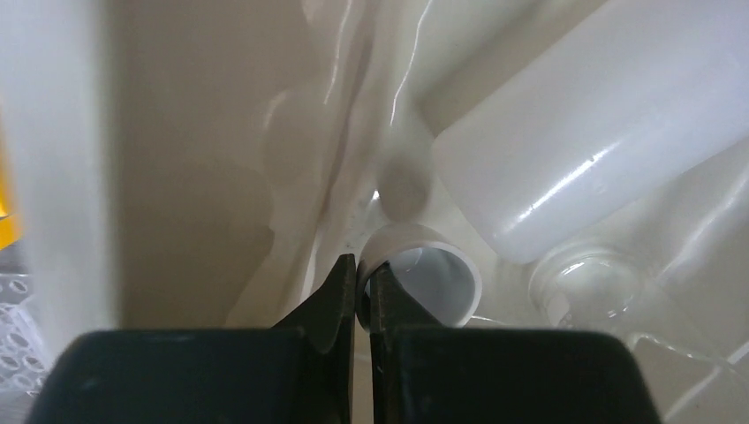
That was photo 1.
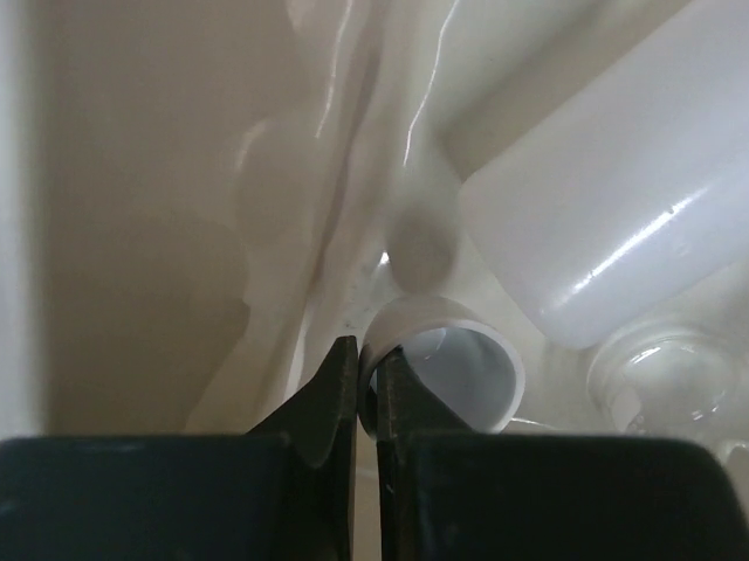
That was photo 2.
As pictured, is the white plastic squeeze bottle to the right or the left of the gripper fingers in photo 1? right
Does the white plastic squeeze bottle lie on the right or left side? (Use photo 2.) right
